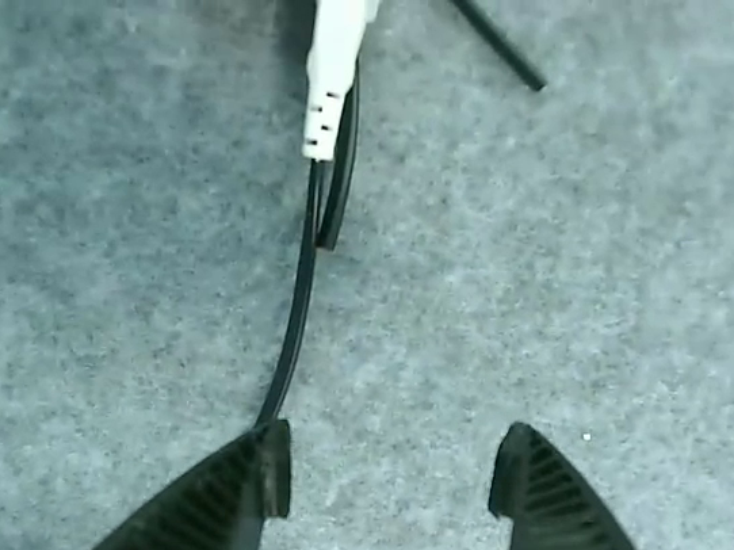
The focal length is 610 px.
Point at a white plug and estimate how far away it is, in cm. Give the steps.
Position in the image: (335, 69)
Edge pixels: (307, 68), (352, 82)
Span in the image = √((352 − 307)² + (82 − 68)²) = 47 px
Real span ≈ 1.0 cm
Distance from the camera = focal length × real span ÷ span in the image = 610 × 1.0 ÷ 47 = 13.0 cm
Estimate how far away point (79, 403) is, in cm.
16.7
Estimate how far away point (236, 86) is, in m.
0.152
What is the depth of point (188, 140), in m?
0.155
